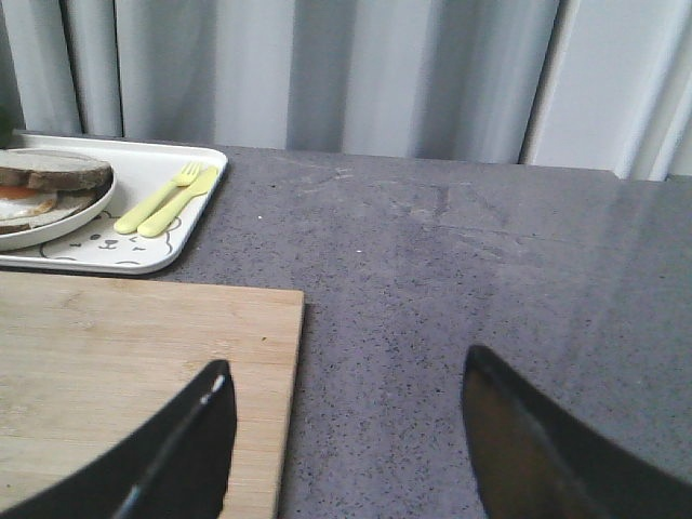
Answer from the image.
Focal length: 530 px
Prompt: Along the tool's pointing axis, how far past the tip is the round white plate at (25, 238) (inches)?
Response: 13.3 in

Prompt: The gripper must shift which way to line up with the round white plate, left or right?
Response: left

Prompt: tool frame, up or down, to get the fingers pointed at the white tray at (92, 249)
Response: down

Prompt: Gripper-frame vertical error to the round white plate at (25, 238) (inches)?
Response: down 3.4 in

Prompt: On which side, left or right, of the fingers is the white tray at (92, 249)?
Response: left

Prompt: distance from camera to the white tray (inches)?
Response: 19.2 in

